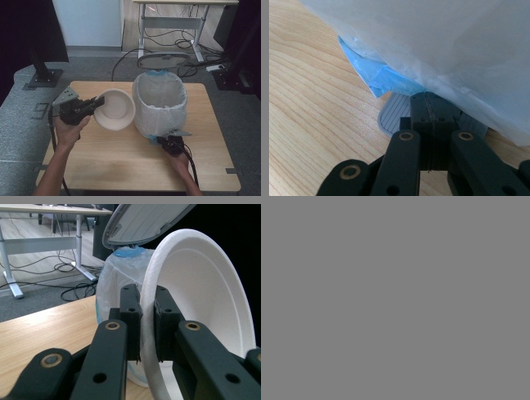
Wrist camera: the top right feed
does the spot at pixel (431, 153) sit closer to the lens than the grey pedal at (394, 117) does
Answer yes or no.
yes
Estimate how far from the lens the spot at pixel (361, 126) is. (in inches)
5.4 in, roughly.
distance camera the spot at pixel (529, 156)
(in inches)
It's 3.9 in away.
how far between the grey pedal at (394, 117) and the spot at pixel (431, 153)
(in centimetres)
They're about 4.5 cm apart.
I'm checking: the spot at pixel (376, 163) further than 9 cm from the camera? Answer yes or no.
no
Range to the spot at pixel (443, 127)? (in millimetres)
Roughly 76 mm from the viewpoint.
